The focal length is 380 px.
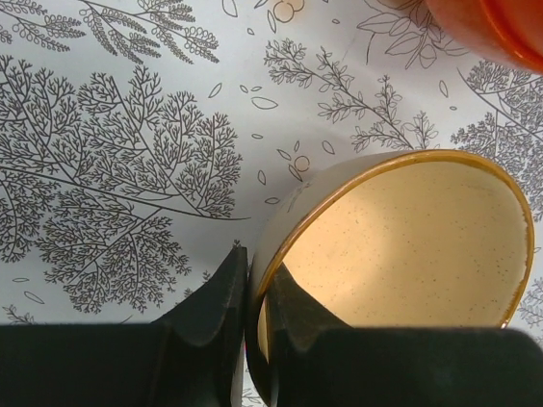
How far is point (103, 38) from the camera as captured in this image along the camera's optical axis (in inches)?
5.36

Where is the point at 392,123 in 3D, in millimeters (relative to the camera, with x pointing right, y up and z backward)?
(56, 37, -179)

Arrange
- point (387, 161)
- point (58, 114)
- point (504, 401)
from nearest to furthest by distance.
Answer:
point (504, 401) < point (387, 161) < point (58, 114)

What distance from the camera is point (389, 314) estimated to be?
7.05 inches

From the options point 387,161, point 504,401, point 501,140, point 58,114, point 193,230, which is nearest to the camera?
point 504,401

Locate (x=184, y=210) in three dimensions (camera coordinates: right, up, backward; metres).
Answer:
(-0.038, -0.003, -0.164)

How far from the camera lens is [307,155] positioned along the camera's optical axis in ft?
0.563

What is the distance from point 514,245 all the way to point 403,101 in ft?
0.254

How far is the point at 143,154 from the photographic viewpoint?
0.152 m

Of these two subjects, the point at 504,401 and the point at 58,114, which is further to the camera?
the point at 58,114

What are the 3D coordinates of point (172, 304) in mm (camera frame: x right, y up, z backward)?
(-47, -48, -176)

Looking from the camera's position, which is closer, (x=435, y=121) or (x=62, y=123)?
(x=62, y=123)

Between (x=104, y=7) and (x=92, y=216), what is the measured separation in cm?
7.9

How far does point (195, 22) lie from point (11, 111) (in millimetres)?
75

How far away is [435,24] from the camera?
17.0 cm

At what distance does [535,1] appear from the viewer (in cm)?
9.5

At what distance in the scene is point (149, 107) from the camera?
147 mm

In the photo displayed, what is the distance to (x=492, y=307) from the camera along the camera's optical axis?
0.155 metres

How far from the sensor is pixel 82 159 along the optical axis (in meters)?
0.146

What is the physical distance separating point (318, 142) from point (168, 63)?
7.1cm

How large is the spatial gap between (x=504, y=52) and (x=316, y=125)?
2.88 inches

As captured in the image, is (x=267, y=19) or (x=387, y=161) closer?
(x=387, y=161)

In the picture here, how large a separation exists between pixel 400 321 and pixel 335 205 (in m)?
0.063
